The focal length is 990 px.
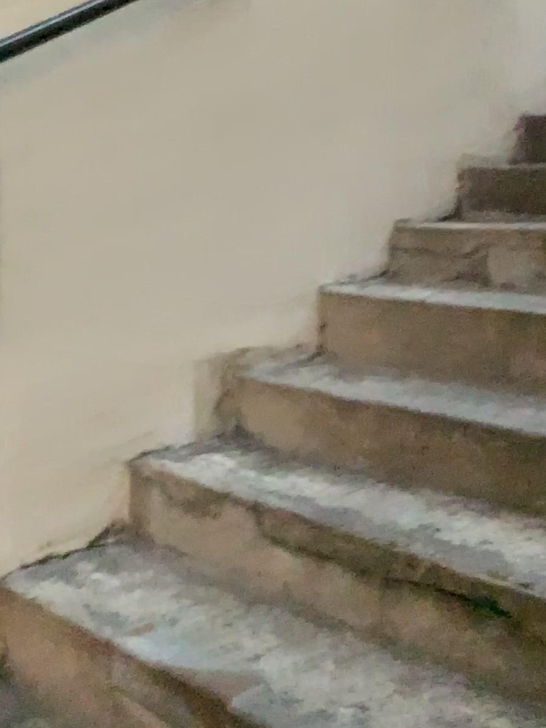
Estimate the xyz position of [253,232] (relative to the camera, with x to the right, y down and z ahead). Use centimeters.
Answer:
(-4, -30, 228)

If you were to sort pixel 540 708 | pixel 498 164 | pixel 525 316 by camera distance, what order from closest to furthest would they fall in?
pixel 540 708, pixel 525 316, pixel 498 164

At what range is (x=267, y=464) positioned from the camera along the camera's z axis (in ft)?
6.68

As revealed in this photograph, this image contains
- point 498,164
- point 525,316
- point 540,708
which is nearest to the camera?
point 540,708

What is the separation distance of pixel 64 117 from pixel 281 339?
0.77m

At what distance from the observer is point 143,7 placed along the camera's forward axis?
1.98 metres

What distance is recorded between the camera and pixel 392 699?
138 cm

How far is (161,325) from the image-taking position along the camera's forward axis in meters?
2.10

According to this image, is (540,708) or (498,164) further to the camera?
(498,164)

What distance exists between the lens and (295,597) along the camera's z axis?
5.52ft

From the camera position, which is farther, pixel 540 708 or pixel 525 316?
pixel 525 316

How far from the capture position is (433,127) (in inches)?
109

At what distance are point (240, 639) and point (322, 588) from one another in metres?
0.16

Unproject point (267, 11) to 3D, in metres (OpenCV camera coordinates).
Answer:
(-0.01, -0.81, 2.25)

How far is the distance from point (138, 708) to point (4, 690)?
1.17 ft

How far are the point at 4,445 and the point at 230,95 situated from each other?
0.91 meters

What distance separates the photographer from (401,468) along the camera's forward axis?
1873 mm

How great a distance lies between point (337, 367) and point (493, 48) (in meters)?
1.25

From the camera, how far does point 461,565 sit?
1486mm

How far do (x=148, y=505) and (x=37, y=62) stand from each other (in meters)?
0.87

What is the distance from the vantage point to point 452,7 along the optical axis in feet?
9.08

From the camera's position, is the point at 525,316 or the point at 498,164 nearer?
the point at 525,316

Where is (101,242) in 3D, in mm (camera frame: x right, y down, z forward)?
(-338, -240, 1955)
